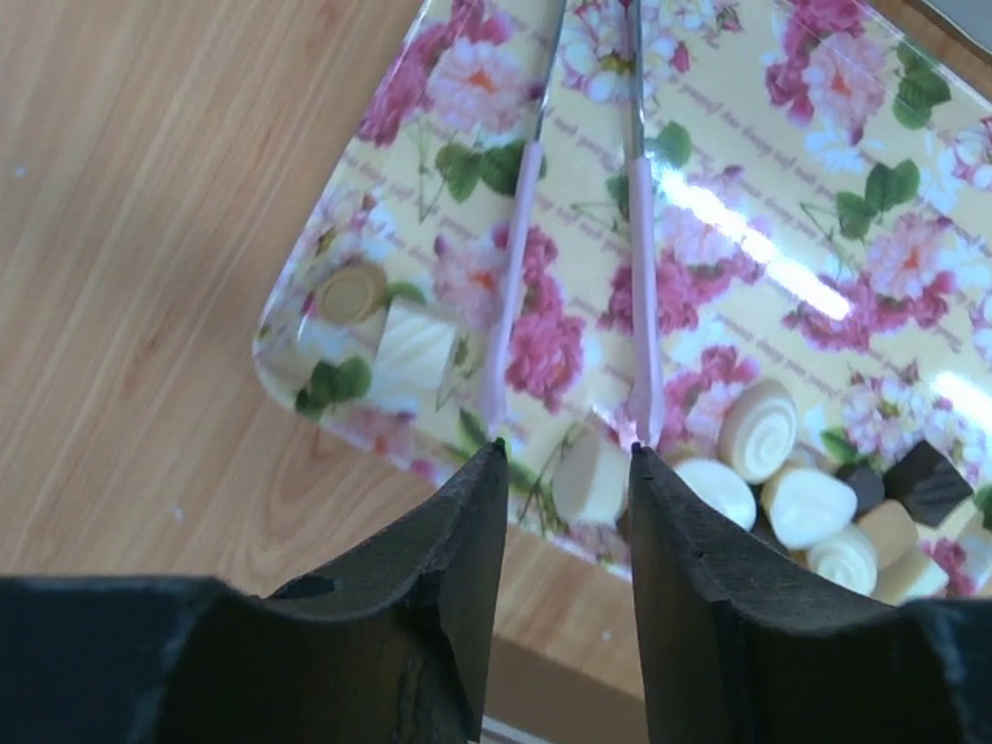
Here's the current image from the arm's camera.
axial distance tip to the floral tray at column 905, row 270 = 11.2 centimeters
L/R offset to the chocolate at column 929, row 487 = Right by 14.1 centimeters
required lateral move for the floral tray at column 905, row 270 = Right
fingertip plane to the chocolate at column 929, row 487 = 5.1 centimeters
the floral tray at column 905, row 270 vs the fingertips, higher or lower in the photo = Higher
